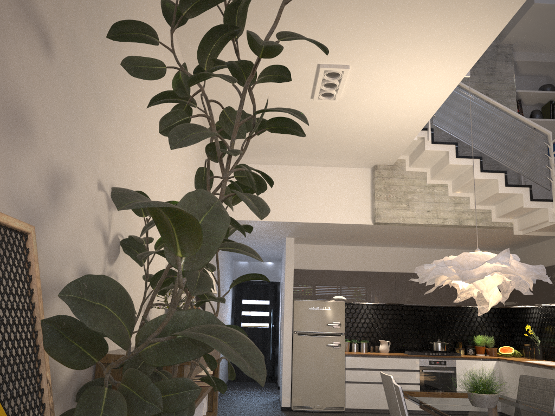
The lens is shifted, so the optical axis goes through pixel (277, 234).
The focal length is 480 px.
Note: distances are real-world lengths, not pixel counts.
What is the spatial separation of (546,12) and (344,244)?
14.6ft

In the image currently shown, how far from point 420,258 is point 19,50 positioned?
790 cm

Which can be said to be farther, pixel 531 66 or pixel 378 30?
pixel 531 66

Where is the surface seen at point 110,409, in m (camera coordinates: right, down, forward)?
(-0.36, 0.38, 1.04)

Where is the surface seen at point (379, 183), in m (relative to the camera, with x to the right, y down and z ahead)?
(1.41, -0.70, 6.64)

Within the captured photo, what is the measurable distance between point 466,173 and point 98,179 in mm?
5130

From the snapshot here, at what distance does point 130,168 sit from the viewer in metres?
2.69

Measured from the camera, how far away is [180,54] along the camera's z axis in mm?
4029

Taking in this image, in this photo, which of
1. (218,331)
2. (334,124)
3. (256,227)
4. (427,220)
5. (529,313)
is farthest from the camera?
(529,313)

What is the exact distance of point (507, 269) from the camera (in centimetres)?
375

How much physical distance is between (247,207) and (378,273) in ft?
9.04

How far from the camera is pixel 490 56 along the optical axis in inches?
277

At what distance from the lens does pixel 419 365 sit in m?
7.63

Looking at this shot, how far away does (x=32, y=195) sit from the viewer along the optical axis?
1588 mm

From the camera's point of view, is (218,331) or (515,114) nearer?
(218,331)

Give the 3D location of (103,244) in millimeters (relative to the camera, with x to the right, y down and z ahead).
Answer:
(-831, 46, 2289)

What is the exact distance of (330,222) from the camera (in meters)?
6.71

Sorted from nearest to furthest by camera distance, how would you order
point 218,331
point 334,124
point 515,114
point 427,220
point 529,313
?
1. point 218,331
2. point 334,124
3. point 515,114
4. point 427,220
5. point 529,313

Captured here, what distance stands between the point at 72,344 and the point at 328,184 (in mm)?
5899

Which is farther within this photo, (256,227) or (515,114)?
(256,227)

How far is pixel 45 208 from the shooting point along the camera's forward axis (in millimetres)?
1683

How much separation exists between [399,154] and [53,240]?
5.22 meters

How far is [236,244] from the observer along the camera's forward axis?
1467mm
